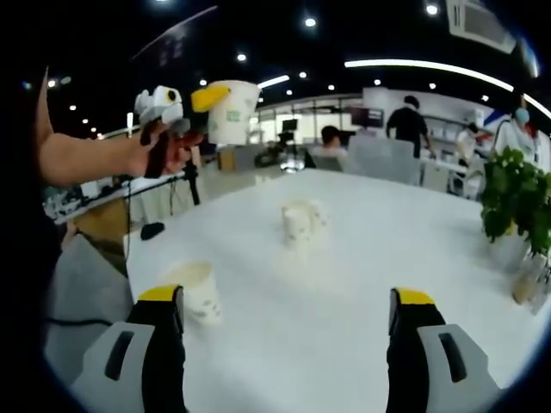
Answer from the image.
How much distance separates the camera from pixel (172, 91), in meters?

0.218 m

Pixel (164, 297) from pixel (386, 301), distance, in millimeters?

308 mm

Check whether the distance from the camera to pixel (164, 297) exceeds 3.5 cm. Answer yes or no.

Yes

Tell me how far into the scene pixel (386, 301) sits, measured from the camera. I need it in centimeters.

24.2 cm

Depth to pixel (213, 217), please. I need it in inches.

23.6 in

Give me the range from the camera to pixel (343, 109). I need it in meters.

5.033 m

